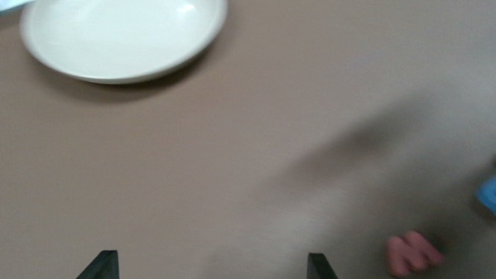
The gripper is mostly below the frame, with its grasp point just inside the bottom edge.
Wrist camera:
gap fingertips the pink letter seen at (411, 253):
14.8 centimeters
